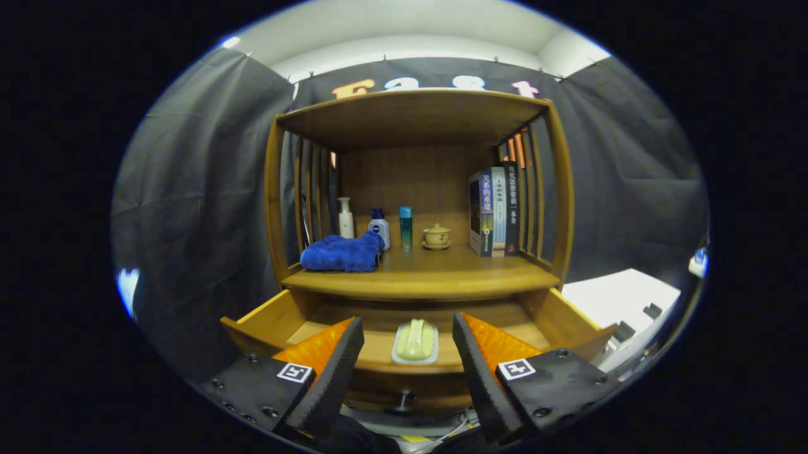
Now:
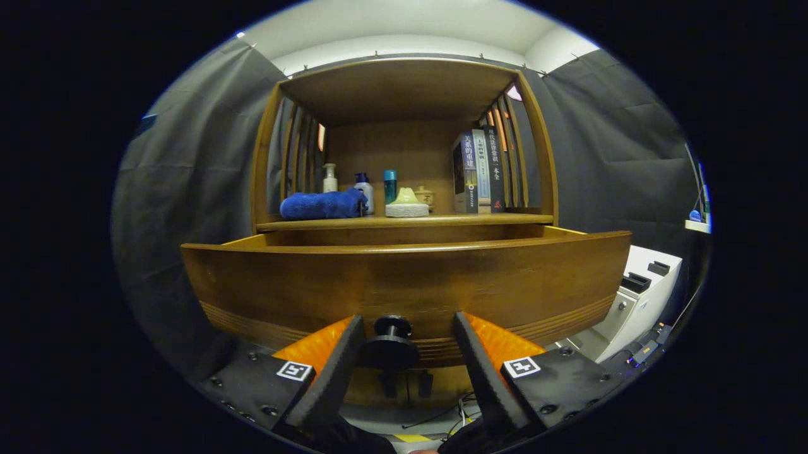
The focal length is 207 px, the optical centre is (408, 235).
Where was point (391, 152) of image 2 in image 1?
[405, 179]
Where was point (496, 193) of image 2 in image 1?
[511, 237]
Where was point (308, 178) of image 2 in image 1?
[323, 215]
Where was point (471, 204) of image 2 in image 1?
[485, 249]
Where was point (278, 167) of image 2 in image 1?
[291, 184]
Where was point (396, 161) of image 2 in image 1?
[411, 193]
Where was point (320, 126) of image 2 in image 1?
[331, 153]
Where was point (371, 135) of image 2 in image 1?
[385, 163]
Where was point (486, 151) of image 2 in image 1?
[505, 192]
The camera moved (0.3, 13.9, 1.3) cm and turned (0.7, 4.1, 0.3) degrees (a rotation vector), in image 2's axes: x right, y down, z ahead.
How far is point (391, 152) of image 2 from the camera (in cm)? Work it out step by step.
In image 1: (405, 179)
Lens distortion: too large to triangulate
Estimated depth ~ 67.9 cm
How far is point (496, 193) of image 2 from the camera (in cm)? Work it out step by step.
In image 1: (511, 237)
Lens distortion: too large to triangulate
Estimated depth ~ 50.8 cm
